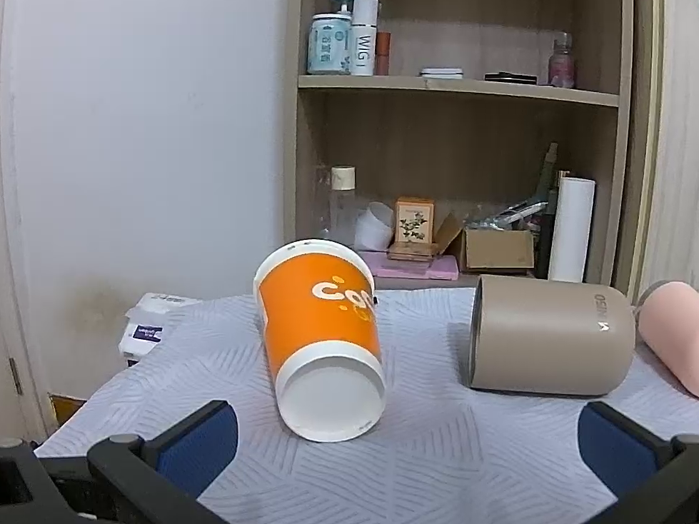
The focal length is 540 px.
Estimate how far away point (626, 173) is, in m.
0.732
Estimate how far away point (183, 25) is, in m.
1.022
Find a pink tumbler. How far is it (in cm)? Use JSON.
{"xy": [690, 335], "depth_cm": 34.5}
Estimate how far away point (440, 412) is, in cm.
32.5
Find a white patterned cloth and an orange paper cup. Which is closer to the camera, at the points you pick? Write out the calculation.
White patterned cloth: at (457, 467), depth ≈ 27.3 cm
Orange paper cup: at (314, 290), depth ≈ 32.7 cm
Comparison: 27.3 < 32.7
Closer: white patterned cloth
